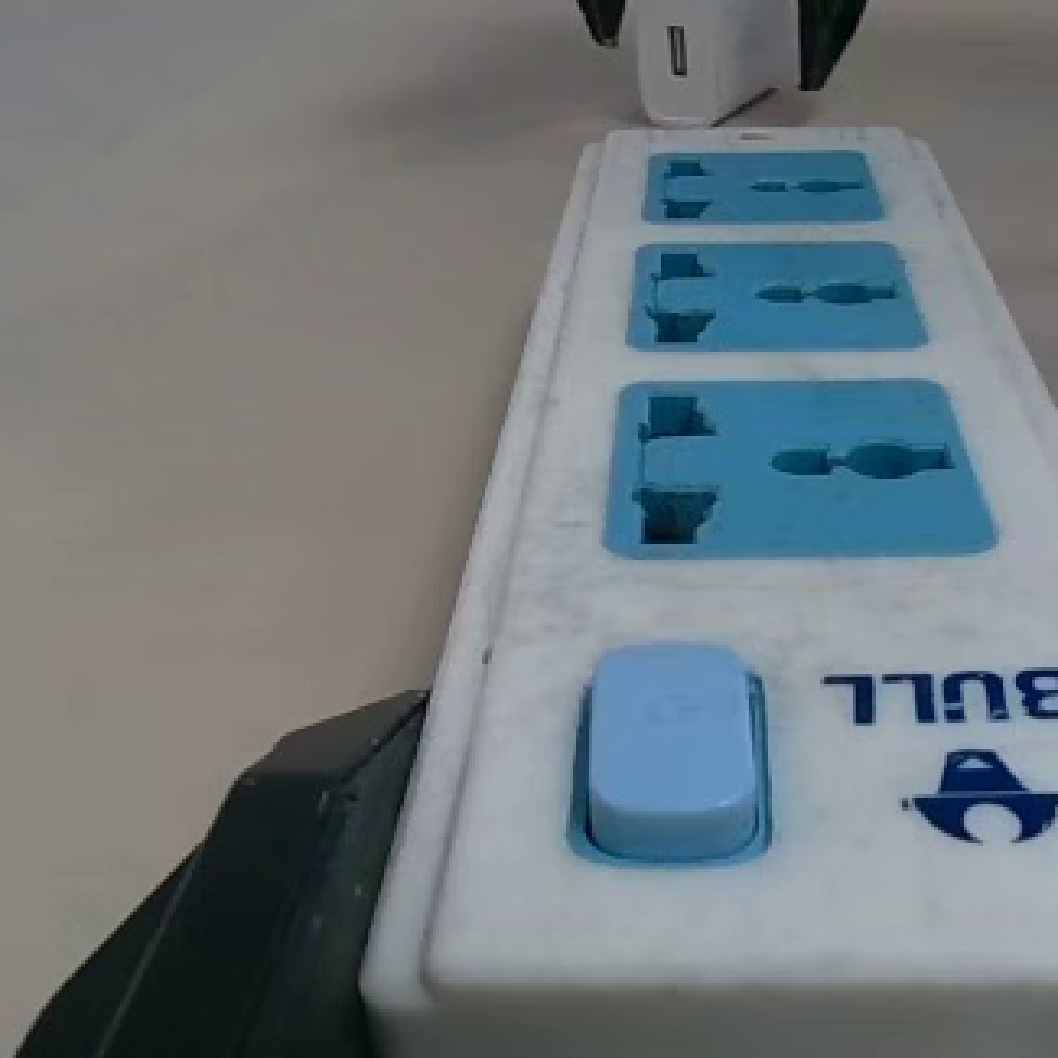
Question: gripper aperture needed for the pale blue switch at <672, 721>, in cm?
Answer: around 1.0cm

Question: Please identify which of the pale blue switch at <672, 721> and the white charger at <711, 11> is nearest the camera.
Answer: the pale blue switch

